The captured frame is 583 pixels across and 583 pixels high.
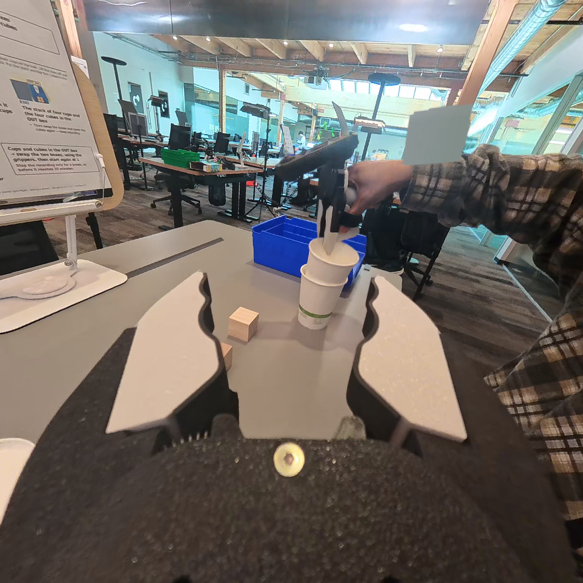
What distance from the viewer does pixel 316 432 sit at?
0.308 metres

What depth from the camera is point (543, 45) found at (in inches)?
162.82

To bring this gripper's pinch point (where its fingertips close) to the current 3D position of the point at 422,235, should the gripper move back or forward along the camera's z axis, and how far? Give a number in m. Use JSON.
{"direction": "forward", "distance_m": 1.900}

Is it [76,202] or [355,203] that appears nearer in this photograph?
[355,203]

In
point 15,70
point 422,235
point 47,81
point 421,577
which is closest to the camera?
point 421,577

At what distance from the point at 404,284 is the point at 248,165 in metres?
2.482

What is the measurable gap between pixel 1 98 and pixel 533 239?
0.787 metres

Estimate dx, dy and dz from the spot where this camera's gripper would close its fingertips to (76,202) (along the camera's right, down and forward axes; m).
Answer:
(-0.377, -0.147, 0.288)

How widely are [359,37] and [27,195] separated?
4.645 m

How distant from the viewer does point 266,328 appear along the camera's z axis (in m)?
0.466

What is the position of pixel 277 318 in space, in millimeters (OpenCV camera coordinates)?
(-29, 55, 496)

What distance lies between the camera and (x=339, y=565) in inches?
1.47

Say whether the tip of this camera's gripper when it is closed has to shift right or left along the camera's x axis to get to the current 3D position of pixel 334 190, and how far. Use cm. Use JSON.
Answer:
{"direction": "right", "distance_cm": 6.7}

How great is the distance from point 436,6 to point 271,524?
16.082 ft

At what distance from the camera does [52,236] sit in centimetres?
229.0

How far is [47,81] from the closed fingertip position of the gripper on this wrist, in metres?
0.538

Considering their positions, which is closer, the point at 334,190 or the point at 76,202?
the point at 334,190

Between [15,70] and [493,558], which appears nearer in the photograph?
[493,558]

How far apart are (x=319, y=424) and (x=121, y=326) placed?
1.173 feet

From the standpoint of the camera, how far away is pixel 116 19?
4344 mm

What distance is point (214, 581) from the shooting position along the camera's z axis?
0.117 ft

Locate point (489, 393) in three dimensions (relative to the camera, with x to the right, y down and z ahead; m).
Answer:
(0.054, 0.028, 0.067)

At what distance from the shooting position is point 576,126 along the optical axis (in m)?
2.784

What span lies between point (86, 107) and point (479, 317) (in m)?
2.704

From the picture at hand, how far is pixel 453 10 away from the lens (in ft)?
9.666

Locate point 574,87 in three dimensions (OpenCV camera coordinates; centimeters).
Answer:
(377.2, -271.9, 326.2)

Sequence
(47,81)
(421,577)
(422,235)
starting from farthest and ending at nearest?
(422,235)
(47,81)
(421,577)
